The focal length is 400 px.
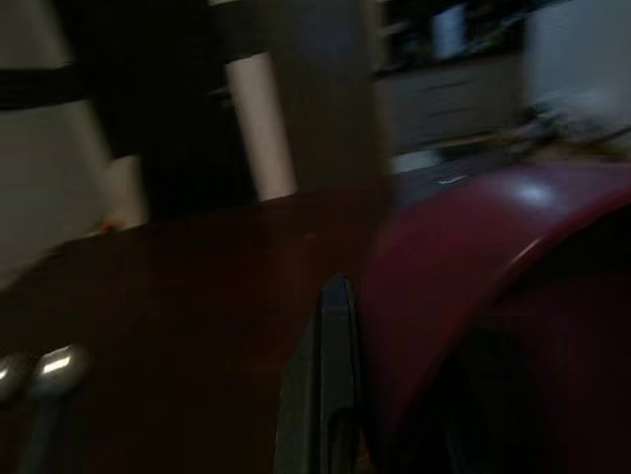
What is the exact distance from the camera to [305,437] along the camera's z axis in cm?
6.3

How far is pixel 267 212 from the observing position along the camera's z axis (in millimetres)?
815

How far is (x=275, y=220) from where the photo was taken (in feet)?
2.524

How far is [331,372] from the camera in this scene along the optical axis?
0.069 m

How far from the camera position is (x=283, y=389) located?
0.241 ft

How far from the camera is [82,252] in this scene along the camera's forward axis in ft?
2.634

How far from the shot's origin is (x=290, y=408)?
0.069m

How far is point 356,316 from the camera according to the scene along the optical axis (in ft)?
0.271

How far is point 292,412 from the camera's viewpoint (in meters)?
0.068
